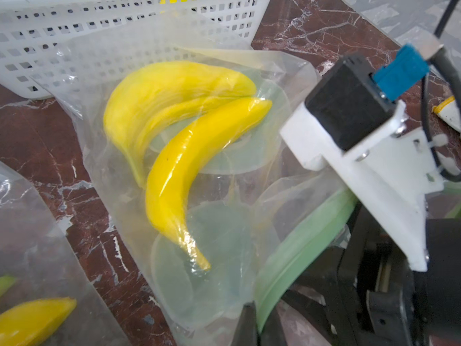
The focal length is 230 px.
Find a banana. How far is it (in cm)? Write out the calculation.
Location: (166, 84)
Endpoints: (116, 145), (214, 66)
Size in pixels = sqrt((214 - 116)^2 + (145 - 66)^2) = 126 px
Real size ≈ 11.1 cm
Depth = focal length * real size / size in pixels = 230 * 11.1 / 126 = 20.3 cm
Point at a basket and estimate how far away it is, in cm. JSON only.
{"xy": [2, 25], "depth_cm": 16.6}
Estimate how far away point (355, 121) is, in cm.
9.6
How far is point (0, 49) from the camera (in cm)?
18.0
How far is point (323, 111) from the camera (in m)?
0.10
